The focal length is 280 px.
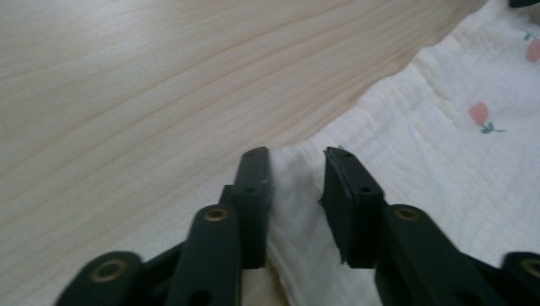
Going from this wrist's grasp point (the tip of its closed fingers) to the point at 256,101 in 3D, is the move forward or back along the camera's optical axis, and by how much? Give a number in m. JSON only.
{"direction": "forward", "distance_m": 0.021}

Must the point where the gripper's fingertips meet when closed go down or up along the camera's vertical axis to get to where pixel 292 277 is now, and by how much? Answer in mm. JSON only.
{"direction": "down", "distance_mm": 30}

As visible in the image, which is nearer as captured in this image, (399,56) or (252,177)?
(252,177)

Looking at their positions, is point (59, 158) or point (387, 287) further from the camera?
point (59, 158)

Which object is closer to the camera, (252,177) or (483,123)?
(252,177)

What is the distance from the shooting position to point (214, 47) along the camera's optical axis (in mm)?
144

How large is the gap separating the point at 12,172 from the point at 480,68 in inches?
10.19

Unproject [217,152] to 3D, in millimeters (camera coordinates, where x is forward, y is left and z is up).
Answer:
(117, 22, 0)

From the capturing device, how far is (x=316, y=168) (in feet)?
0.35

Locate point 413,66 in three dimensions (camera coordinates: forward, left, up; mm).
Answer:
(170, -89, 53)

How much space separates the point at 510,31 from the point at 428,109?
12.2 cm

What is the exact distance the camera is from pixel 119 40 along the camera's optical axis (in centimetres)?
13.1

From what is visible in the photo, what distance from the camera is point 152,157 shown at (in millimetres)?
110

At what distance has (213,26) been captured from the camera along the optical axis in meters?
0.15

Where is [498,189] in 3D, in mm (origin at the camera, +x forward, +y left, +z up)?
(135, -112, -18)

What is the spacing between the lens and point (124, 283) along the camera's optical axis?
5.3 cm

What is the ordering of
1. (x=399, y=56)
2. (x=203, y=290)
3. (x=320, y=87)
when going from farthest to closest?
(x=399, y=56) > (x=320, y=87) > (x=203, y=290)

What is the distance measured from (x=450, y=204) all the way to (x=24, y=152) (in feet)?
0.55

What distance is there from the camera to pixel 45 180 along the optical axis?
0.317 ft

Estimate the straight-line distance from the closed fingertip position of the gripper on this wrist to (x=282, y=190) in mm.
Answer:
20

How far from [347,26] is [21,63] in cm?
17.3

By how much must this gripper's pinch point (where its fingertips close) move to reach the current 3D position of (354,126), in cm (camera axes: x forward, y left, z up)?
(1.3, -2.9, 2.0)

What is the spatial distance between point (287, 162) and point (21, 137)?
0.10 meters

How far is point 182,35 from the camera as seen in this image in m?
0.14

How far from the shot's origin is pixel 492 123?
16.6cm

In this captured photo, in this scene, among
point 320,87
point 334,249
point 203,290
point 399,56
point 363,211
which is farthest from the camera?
point 399,56

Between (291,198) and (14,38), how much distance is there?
136 millimetres
